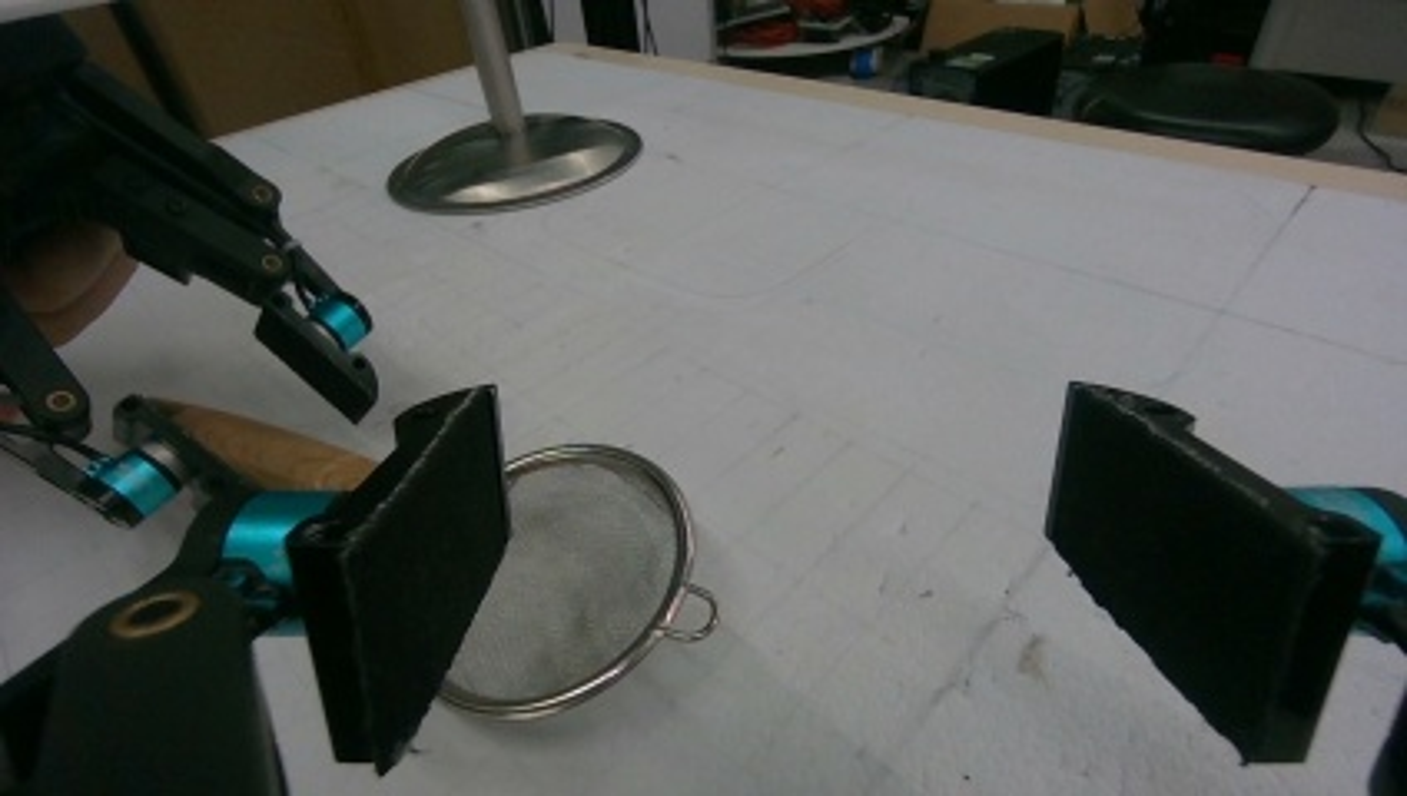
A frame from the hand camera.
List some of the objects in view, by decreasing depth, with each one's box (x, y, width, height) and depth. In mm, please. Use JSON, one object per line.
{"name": "black box", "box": [909, 27, 156, 89], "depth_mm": 1600}
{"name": "cardboard box", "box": [66, 0, 405, 136], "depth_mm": 1590}
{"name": "black round stool", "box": [1075, 63, 266, 93], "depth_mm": 955}
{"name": "metal stand", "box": [388, 0, 252, 212], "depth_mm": 403}
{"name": "metal mesh strainer", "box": [441, 444, 276, 276], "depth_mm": 182}

